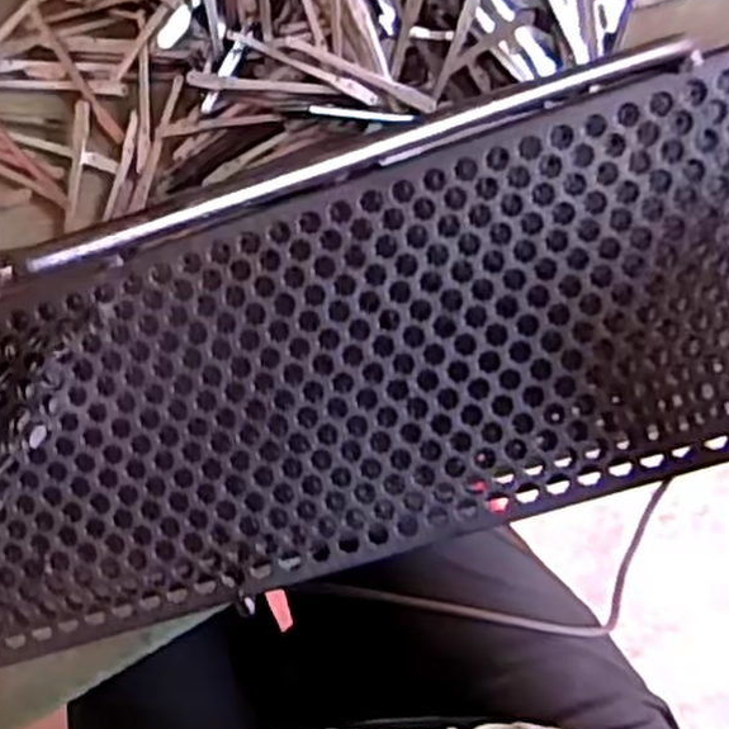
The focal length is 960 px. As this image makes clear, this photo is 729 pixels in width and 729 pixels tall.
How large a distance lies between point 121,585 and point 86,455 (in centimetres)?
5.5

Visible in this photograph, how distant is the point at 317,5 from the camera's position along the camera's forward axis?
390 mm

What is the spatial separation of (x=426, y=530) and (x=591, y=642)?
0.196 meters

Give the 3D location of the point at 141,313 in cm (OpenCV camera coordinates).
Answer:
(-8.7, -1.9, 35.9)

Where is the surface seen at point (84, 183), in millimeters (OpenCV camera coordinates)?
(-124, -80, 409)

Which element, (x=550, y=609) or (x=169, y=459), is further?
(x=550, y=609)

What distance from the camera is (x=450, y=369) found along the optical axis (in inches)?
14.57

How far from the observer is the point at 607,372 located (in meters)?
0.375

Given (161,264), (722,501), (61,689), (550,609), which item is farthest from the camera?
(722,501)

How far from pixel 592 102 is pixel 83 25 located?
210 millimetres

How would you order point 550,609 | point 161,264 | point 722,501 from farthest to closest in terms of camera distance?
point 722,501, point 550,609, point 161,264

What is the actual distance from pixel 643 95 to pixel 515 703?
30.1cm

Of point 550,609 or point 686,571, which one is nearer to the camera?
point 550,609

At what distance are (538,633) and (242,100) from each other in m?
0.308

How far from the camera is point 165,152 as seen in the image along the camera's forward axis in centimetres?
41.0

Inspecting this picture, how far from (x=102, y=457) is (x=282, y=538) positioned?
0.078 metres

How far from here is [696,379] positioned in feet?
1.252

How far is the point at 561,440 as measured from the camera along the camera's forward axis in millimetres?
378

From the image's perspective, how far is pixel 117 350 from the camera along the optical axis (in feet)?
1.187

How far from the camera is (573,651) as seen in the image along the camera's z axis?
20.53 inches

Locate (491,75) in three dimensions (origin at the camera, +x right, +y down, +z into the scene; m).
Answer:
(0.050, -0.119, 0.410)

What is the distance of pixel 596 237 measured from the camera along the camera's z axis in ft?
1.209
